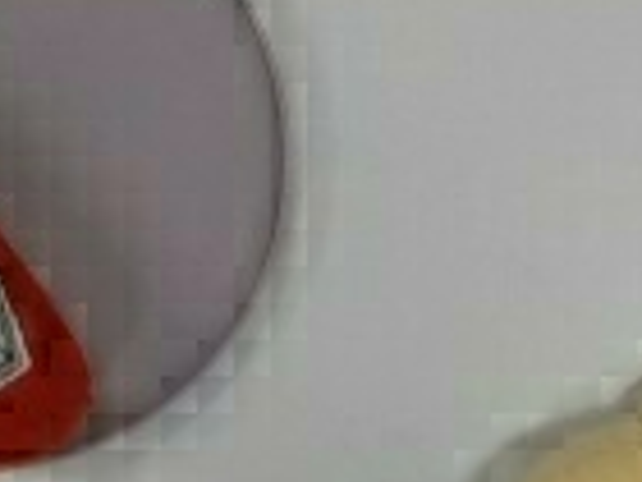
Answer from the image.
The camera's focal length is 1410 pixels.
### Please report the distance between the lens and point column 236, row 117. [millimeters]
526 mm

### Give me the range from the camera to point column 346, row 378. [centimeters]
53.7 cm

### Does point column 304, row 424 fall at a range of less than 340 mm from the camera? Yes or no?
No

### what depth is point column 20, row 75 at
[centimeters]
51.8 cm

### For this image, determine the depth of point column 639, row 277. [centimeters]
54.2 cm

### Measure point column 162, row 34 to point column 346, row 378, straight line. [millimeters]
145 mm

